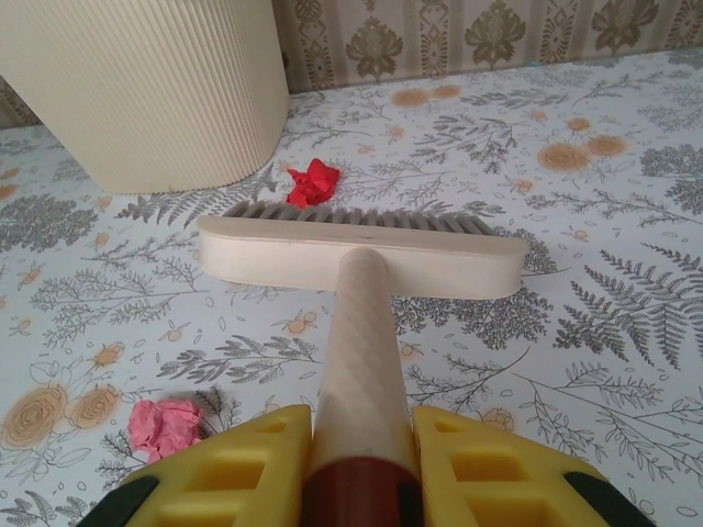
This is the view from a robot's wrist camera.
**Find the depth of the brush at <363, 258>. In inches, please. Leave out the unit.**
6.9

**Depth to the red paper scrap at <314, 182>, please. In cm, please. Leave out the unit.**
37.0

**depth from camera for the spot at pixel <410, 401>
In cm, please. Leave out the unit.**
25.0

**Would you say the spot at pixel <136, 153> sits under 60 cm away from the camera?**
yes

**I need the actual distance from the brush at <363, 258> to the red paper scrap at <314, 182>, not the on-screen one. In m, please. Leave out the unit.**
0.210

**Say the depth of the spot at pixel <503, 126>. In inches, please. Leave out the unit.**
16.3

